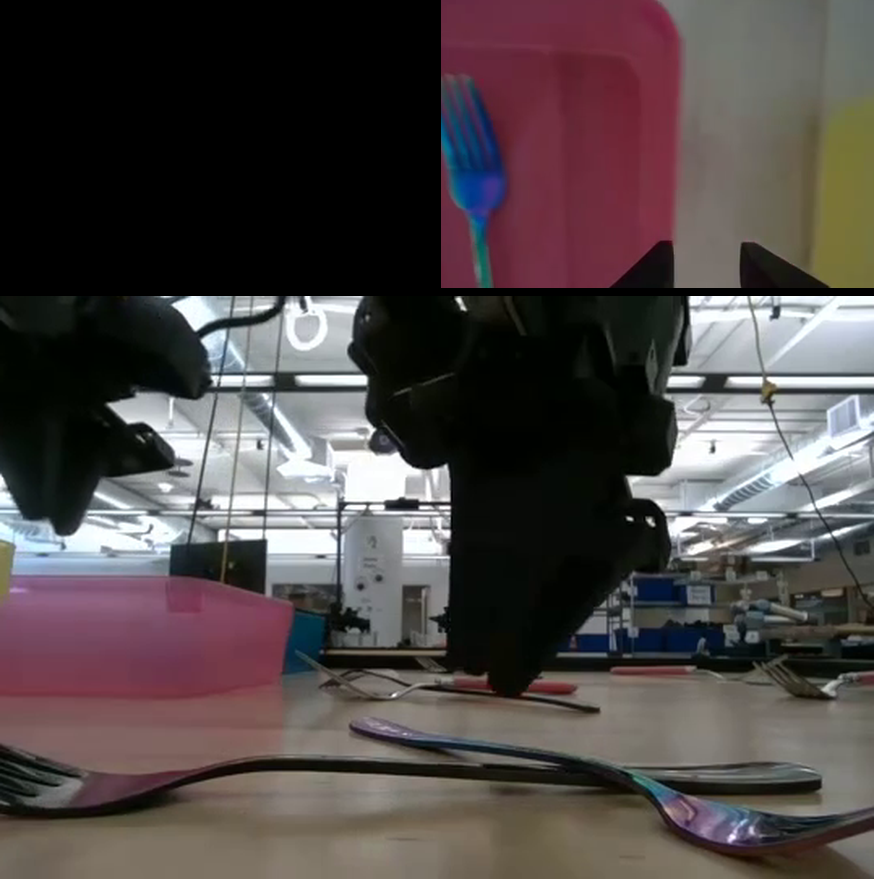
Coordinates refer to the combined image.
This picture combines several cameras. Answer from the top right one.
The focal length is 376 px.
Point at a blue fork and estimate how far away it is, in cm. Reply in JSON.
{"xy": [471, 200], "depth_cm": 18.6}
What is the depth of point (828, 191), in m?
0.216
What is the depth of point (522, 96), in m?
0.185
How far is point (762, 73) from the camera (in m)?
0.201
